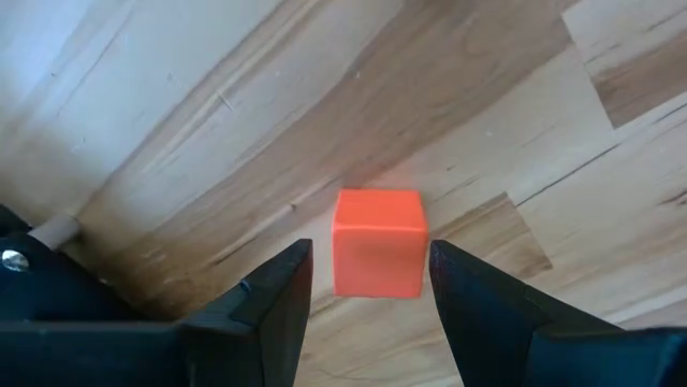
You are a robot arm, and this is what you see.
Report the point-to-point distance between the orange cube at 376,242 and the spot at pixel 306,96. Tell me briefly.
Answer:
The distance is about 60 mm.
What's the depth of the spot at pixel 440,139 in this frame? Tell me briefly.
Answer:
It's about 132 mm away.
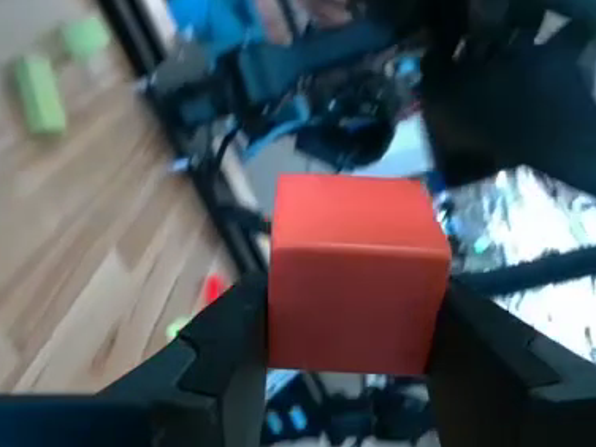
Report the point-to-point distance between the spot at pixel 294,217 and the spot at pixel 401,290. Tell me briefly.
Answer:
The distance is about 23 mm.
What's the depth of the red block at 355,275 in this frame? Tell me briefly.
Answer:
It's about 89 mm away.
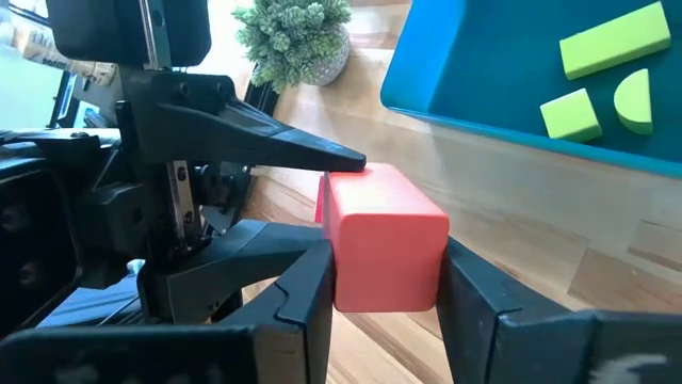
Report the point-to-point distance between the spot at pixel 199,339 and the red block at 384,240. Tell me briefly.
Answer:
The distance is about 60 mm.
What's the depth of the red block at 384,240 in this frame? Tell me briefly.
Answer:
It's about 90 mm away.
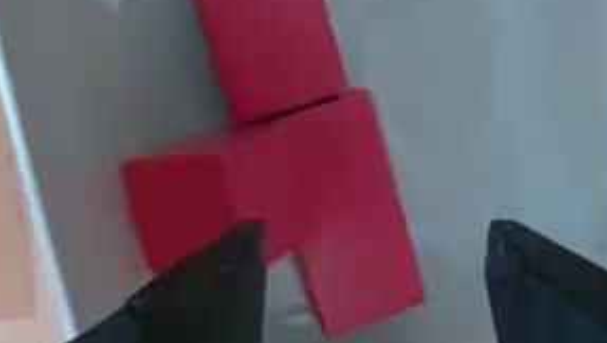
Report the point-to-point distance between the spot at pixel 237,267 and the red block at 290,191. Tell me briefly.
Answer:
The distance is about 85 mm.
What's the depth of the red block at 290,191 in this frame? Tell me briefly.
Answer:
It's about 172 mm away.
